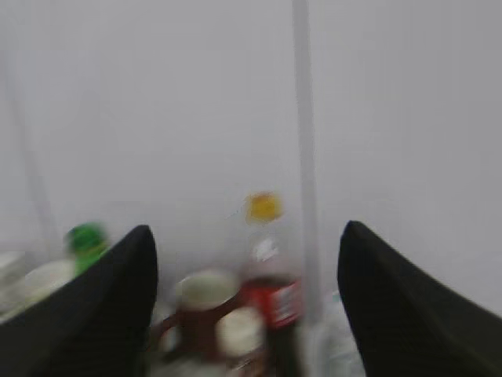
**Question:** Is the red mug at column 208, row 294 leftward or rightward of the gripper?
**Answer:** left

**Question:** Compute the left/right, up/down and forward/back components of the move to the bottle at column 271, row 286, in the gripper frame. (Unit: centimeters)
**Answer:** 2.9 cm to the right, 22.9 cm down, 25.1 cm forward

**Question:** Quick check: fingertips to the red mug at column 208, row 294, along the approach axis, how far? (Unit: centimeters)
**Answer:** 24.6 cm

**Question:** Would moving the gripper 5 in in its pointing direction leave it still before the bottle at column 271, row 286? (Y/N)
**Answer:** Y

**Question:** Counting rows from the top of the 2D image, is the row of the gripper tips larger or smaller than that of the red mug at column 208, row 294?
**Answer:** smaller

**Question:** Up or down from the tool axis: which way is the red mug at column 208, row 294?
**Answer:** down

